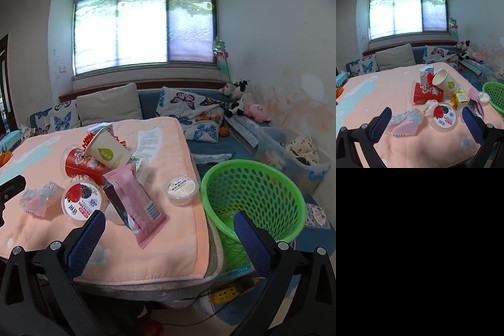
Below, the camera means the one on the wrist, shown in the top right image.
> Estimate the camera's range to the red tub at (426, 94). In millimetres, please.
Approx. 300 mm
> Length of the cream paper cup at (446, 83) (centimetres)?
Approx. 10.1 cm
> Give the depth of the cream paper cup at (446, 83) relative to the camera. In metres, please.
Approx. 0.270 m
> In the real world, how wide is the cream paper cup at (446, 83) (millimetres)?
Approx. 55 mm
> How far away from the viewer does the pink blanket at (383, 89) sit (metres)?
Approx. 0.444 m
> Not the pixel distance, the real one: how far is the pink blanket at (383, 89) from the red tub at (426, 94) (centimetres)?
Approx. 27.5 cm
